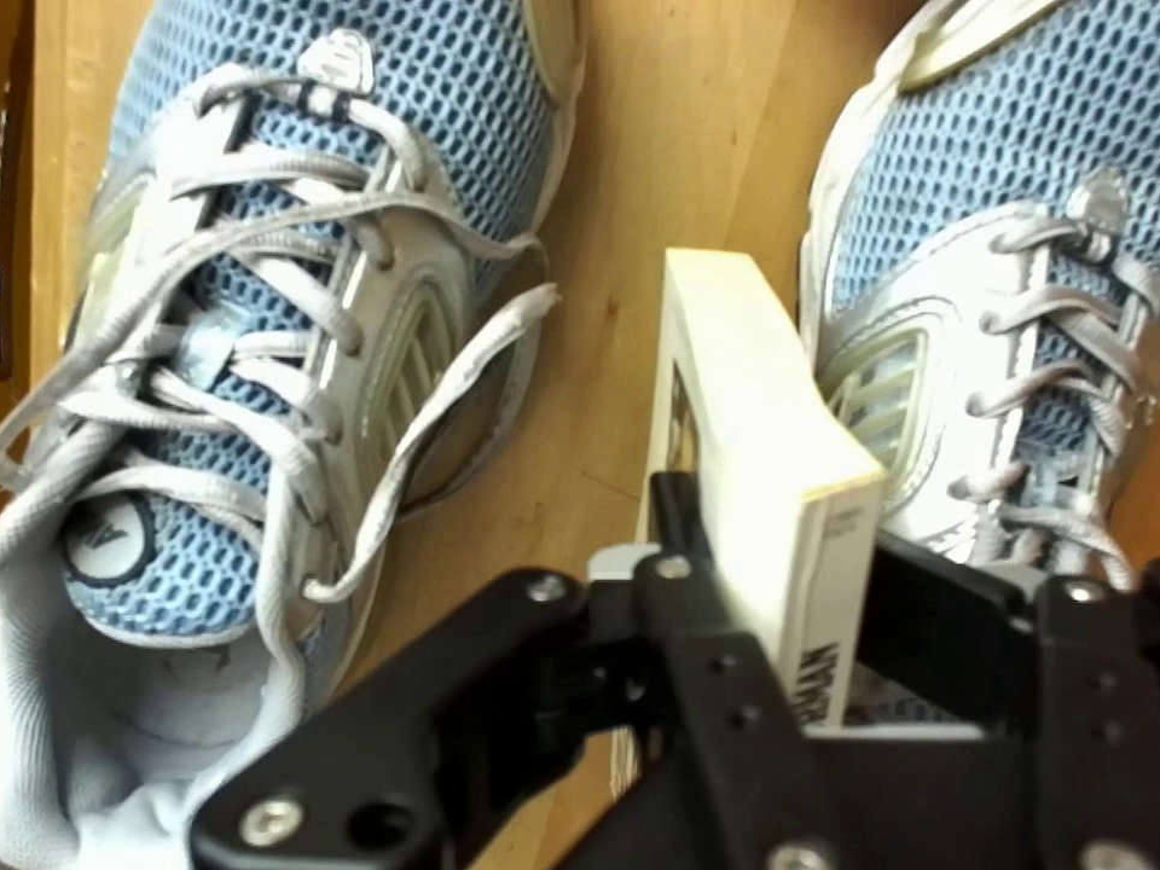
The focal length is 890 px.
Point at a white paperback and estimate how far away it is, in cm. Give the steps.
Position in the image: (743, 427)
Edges: (704, 518), (846, 431)
Apparent size = √((846 - 704)² + (518 - 431)²) = 167 px
Real size ≈ 2.5 cm
Distance = focal length · real size / apparent size = 890 · 2.5 / 167 = 13.3 cm
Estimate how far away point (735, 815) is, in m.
0.074
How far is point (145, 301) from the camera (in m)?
0.167
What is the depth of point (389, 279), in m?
0.176
